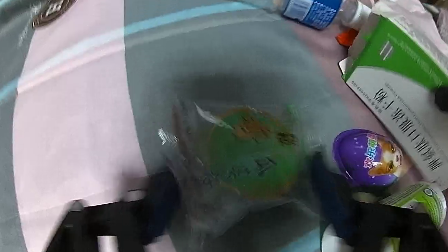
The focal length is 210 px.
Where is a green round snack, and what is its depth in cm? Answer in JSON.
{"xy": [252, 151], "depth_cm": 9.9}
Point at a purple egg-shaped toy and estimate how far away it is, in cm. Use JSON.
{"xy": [366, 157], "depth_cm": 12.5}
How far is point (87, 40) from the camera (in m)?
0.148
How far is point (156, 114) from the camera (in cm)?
13.1
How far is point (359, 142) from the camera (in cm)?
13.3
